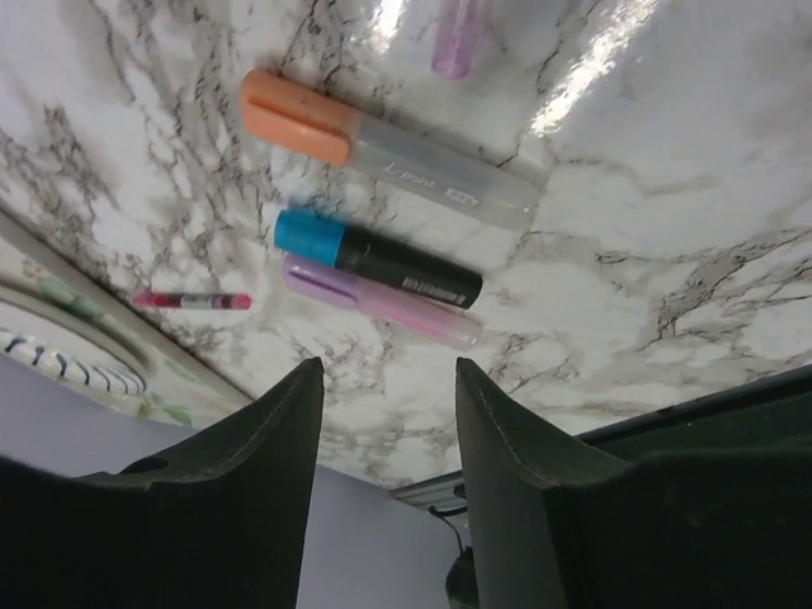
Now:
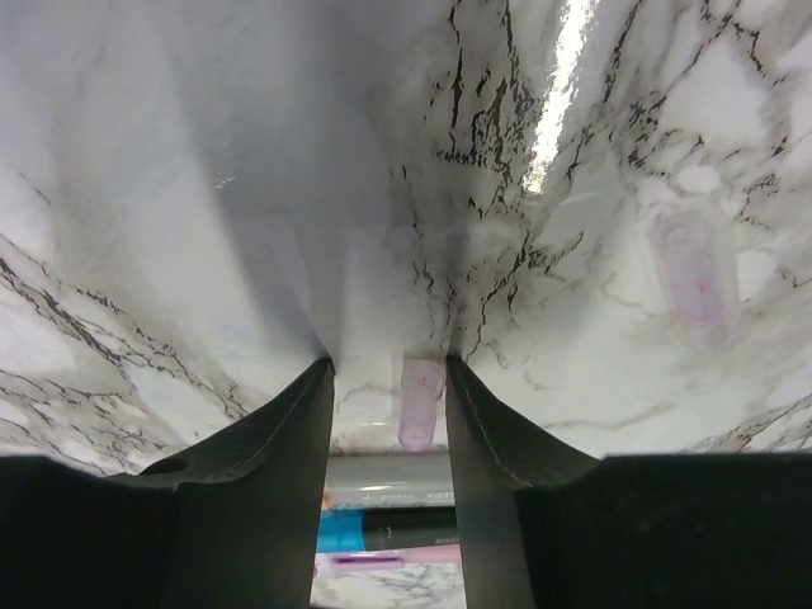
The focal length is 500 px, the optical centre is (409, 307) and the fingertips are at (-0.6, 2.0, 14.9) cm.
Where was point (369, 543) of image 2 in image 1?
[342, 257]
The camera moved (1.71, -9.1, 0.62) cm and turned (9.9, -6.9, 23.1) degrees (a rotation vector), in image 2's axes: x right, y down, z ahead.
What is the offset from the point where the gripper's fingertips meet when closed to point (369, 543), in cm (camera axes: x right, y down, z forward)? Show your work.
Match in image 1: (342, 257)
Lens distortion: small
Corrected for the turn = (342, 257) rotated by (-9.9, 6.9, -23.1) degrees = (404, 360)
Parallax in y = 360 − 543 = -183 px
Pixels from centre = 360 − 307 = 53 px
Depth = (focal length × move down − pixels from centre × move ahead) ÷ parallax = (500 × (-9.1) − 53 × 0.62) ÷ (-183) = (-4550 − 32.86) ÷ (-183) = -4582.86 ÷ (-183) = 25.0 cm
Right of the camera = (x − centre x) × depth ÷ focal length = (369 − 409) × 25.0 ÷ 500 = -2.0 cm
Down from the camera = (y − centre y) × depth ÷ focal length = (543 − 307) × 25.0 ÷ 500 = 11.8 cm
From the fingertips = (right, down, depth) − fingertips = (-2.0, 11.8, 25.0) − (-0.6, 2.0, 14.9) = (-1.4, 9.8, 10.1) cm
Between the fingers? no
